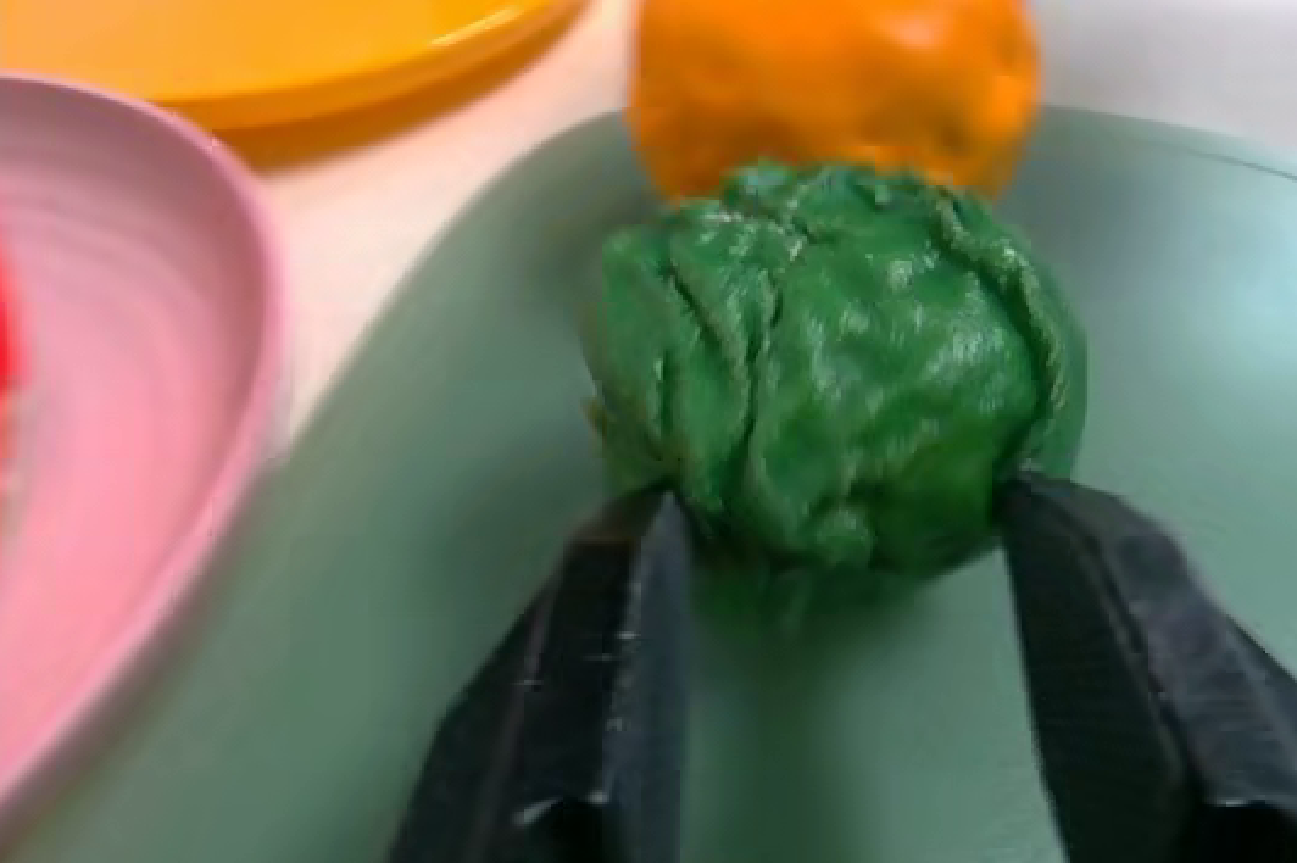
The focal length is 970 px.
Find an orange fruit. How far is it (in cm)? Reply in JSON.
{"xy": [832, 18], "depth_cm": 14.3}
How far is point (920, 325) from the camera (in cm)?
9.8
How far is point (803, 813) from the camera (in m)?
0.111
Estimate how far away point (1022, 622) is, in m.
0.090
